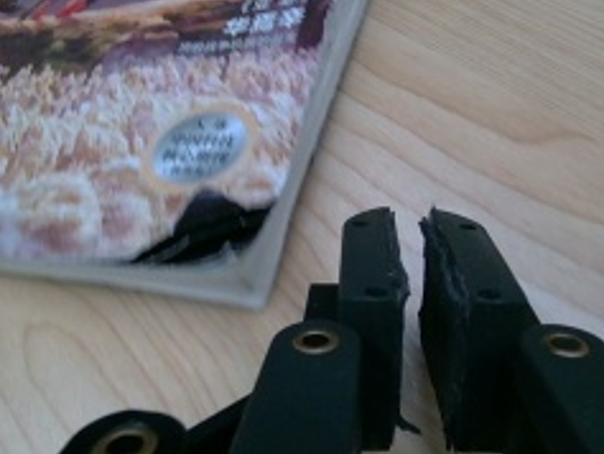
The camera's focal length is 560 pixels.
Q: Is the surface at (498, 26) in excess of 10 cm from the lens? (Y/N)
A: Y
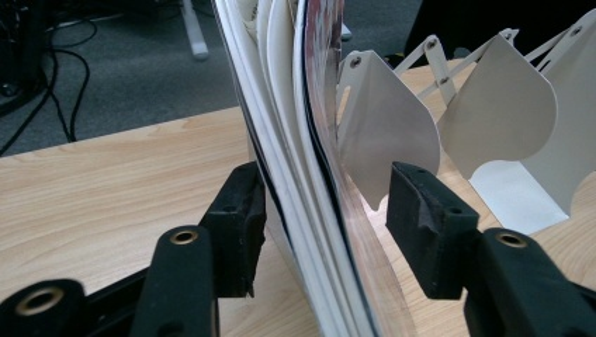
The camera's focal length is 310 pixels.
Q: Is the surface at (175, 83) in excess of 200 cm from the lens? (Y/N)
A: N
